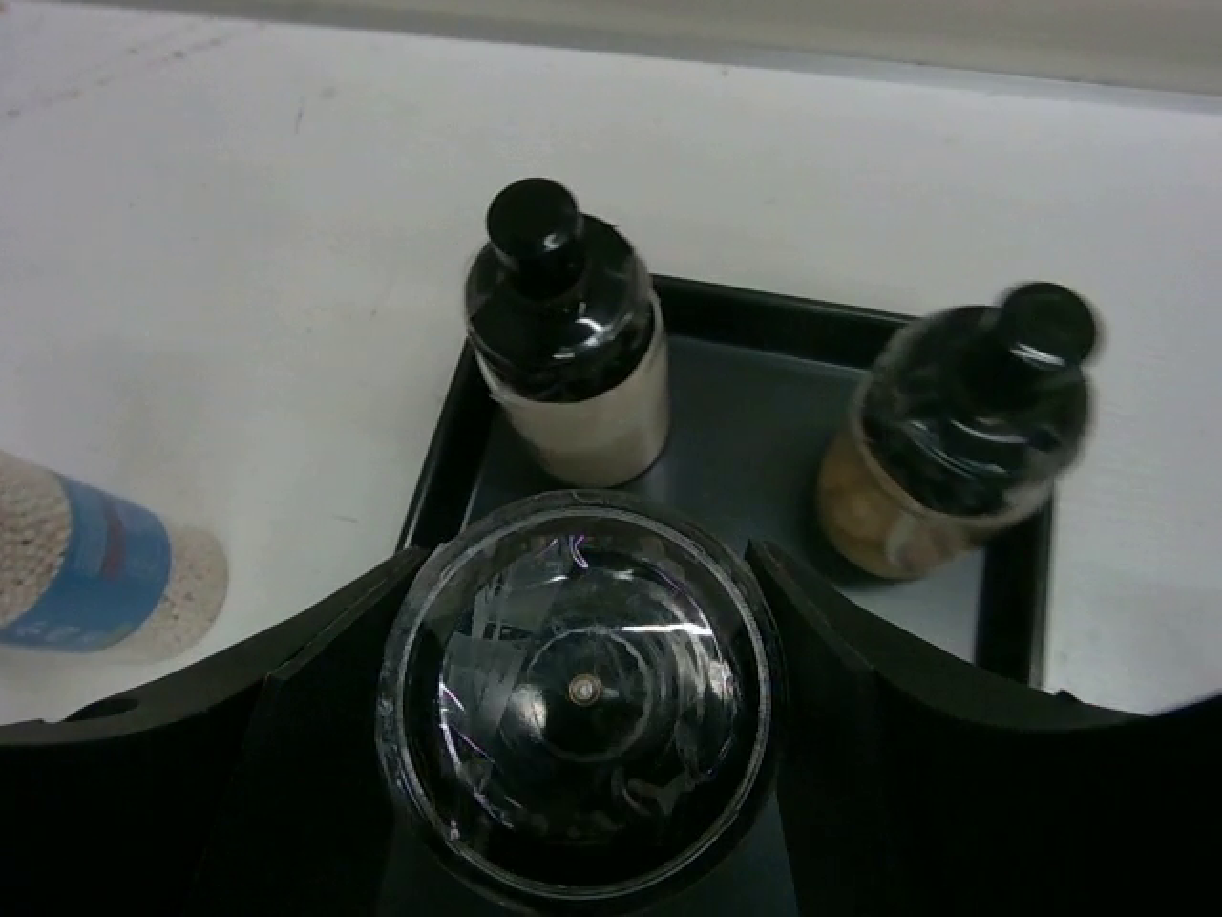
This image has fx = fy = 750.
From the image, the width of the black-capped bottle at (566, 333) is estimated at 6 centimetres.
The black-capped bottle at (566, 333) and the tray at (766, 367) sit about 14 centimetres from each other.
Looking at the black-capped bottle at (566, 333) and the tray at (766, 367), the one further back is the tray.
